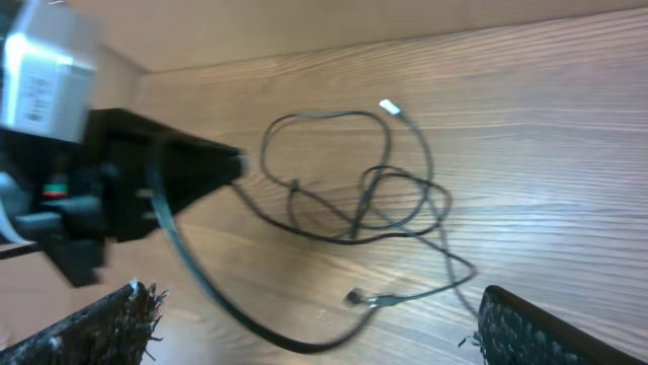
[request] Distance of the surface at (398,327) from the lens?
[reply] 45.0 cm.
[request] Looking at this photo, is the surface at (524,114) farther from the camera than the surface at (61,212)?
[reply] Yes.
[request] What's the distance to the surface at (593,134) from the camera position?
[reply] 39.7 cm.
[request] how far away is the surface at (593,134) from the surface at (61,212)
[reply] 52.4 cm.
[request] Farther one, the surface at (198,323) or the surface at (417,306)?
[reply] The surface at (198,323).
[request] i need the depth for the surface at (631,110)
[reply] 38.5 cm.
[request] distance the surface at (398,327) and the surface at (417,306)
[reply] 4.0 cm.
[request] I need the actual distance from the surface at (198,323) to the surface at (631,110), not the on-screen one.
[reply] 73.5 cm.
